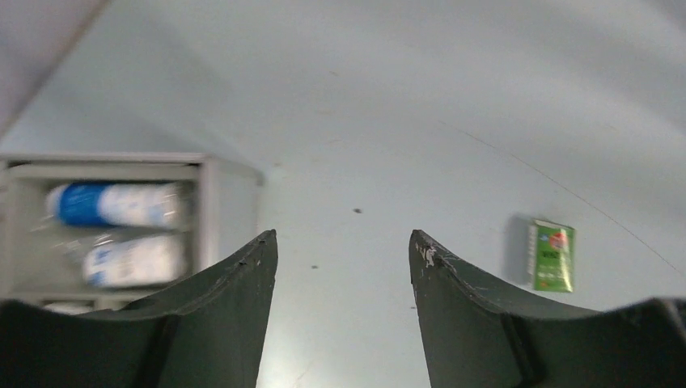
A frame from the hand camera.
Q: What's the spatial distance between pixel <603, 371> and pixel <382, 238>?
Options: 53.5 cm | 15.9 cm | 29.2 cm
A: 29.2 cm
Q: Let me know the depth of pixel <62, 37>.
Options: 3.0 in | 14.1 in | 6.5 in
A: 14.1 in
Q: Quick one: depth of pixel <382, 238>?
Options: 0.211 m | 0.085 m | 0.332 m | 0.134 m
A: 0.332 m
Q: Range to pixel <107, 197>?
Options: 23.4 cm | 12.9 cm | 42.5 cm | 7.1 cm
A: 23.4 cm
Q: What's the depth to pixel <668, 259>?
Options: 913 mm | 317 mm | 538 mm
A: 317 mm
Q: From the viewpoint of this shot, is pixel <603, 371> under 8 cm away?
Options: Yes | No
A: Yes
